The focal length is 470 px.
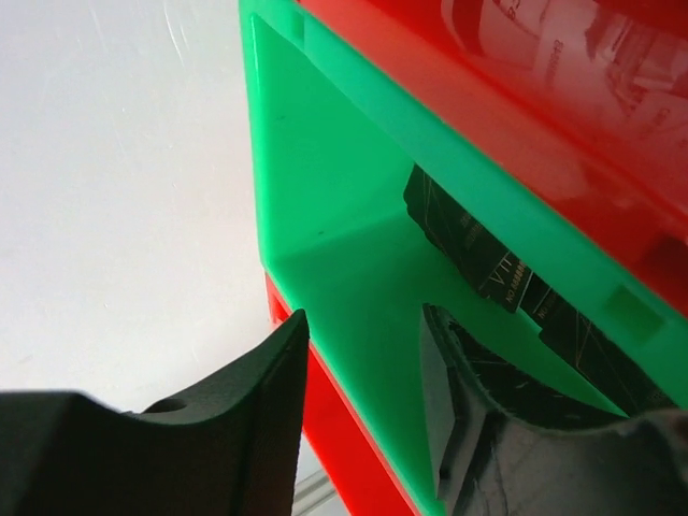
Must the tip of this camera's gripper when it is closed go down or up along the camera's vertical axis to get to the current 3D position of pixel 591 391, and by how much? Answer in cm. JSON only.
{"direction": "down", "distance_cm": 2.8}

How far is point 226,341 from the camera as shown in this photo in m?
0.400

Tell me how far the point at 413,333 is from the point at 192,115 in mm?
191

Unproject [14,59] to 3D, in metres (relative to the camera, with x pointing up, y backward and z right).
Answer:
(0.091, -0.220, -0.151)

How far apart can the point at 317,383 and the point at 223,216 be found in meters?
0.131

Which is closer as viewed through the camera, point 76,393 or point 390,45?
point 76,393

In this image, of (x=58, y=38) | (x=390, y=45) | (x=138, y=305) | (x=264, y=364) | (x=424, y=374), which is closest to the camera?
(x=390, y=45)

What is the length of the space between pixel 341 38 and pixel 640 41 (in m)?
0.056

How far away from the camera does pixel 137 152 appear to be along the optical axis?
27.2 centimetres

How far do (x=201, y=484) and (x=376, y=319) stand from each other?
0.126 meters

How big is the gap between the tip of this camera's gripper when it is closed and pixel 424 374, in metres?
0.026

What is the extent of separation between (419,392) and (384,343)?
0.073 feet

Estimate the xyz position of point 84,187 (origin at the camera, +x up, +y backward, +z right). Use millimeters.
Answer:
(39, -267, -145)

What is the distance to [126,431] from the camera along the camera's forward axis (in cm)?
4.3

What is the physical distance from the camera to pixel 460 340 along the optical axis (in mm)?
112

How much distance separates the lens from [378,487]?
255mm

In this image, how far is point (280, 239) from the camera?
18.8 centimetres

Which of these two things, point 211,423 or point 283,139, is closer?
point 211,423

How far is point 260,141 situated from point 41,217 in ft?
0.589

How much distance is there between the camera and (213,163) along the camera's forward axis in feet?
0.987

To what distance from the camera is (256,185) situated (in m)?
0.169

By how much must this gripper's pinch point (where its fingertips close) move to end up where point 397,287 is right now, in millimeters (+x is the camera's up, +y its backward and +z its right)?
(7, -40, 13)

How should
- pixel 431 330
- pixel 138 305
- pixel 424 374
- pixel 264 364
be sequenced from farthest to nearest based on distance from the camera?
pixel 138 305
pixel 424 374
pixel 431 330
pixel 264 364

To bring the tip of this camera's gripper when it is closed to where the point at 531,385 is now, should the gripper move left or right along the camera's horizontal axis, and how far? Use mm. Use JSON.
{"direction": "right", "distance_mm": 26}

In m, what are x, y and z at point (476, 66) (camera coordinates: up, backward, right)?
(0.027, -0.063, 0.019)

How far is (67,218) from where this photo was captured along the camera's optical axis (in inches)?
10.72
